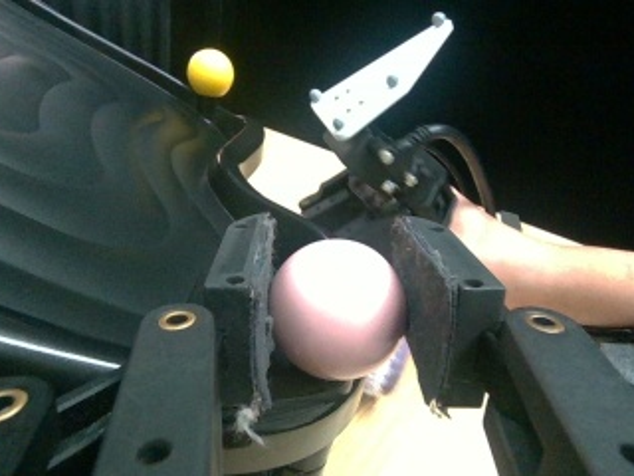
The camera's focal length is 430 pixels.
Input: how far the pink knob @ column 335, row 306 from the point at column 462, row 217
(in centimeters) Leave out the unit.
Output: 18.6
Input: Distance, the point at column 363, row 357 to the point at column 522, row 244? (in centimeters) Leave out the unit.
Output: 20.3
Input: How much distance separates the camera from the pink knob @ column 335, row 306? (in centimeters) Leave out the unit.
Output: 9.2
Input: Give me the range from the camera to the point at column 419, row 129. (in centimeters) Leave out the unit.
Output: 19.9
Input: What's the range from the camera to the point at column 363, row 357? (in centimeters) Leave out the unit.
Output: 9.2
